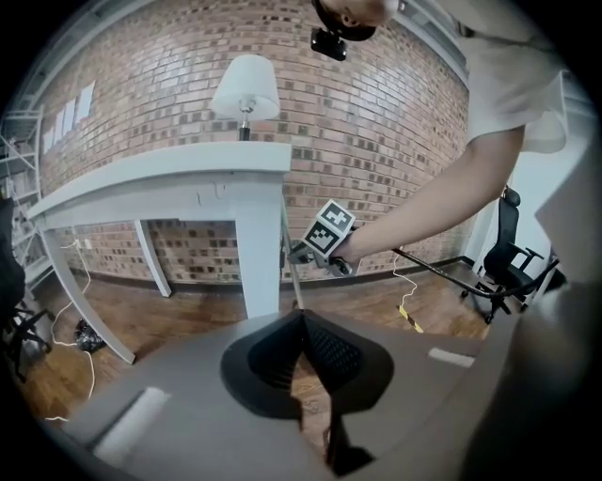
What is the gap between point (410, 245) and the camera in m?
1.065

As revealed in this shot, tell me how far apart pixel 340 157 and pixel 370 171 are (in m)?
0.213

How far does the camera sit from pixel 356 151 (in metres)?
0.677

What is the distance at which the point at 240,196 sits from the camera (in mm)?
138

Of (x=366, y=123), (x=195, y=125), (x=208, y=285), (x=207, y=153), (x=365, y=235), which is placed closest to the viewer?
(x=207, y=153)

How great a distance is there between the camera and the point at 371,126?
0.627 metres

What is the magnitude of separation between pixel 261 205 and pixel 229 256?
743 mm

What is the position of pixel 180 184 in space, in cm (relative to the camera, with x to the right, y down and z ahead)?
(-12.4, -5.8, 11.7)

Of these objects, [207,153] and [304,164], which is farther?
[304,164]

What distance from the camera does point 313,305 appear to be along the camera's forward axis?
86.1 centimetres

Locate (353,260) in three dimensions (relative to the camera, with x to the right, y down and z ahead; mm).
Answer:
(117, 46, 292)

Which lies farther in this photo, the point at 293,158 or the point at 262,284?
the point at 293,158

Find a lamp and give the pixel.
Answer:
(245, 89)

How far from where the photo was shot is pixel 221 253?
0.760 metres

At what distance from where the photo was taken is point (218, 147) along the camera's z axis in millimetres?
95

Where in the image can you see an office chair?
(513, 258)

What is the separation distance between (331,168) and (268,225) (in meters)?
0.679

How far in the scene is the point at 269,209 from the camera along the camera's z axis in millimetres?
150

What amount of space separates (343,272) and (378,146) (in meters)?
0.815

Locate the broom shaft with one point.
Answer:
[293, 267]
